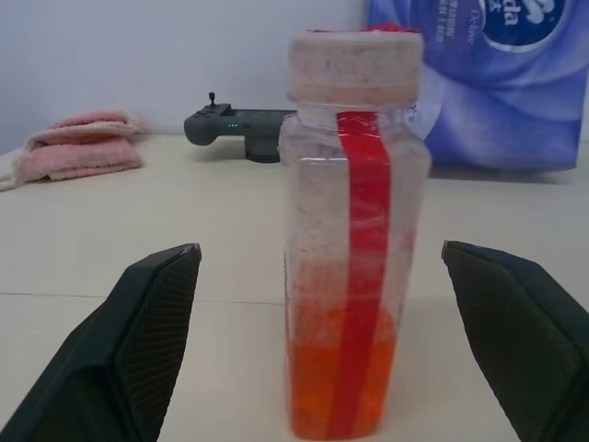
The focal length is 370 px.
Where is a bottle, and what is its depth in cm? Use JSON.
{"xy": [354, 267], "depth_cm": 11.2}
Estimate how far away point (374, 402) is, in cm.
14.4
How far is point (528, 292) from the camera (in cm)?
6.7
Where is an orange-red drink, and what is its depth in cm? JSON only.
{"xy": [336, 388], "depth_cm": 13.5}
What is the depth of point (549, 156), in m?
0.383
